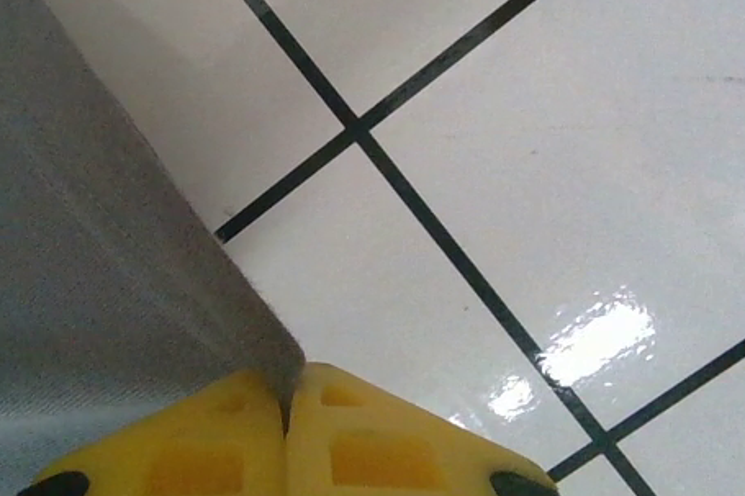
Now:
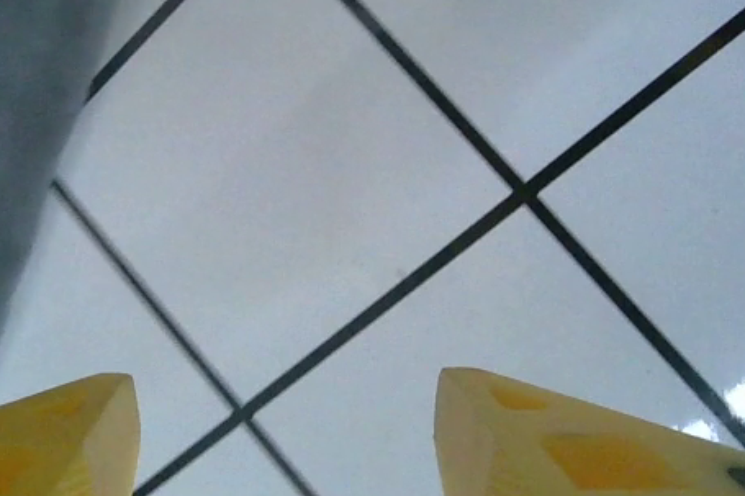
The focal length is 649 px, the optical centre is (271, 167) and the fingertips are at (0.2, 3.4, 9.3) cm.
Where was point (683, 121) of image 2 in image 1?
[501, 71]
